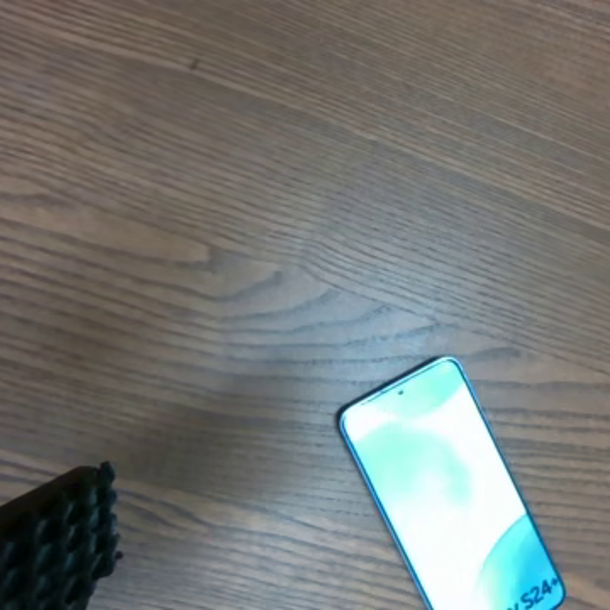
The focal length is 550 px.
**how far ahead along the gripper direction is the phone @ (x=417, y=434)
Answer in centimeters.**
16.6 centimeters.

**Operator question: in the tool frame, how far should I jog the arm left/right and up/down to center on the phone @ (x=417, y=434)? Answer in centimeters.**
2.3 centimeters to the right; 12.1 centimeters down.

